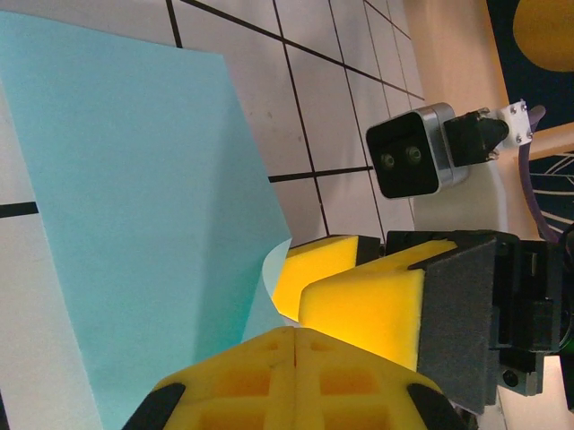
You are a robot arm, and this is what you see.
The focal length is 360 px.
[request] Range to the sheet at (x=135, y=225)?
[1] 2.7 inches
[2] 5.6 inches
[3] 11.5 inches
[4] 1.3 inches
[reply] [2] 5.6 inches
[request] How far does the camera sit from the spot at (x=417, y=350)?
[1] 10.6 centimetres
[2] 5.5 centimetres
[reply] [1] 10.6 centimetres
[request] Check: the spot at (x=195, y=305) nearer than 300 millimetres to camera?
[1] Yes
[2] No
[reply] [1] Yes
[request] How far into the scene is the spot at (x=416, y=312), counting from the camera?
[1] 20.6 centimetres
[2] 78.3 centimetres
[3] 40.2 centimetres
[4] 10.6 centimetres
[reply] [4] 10.6 centimetres
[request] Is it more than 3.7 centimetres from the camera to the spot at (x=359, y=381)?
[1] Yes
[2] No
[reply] [1] Yes
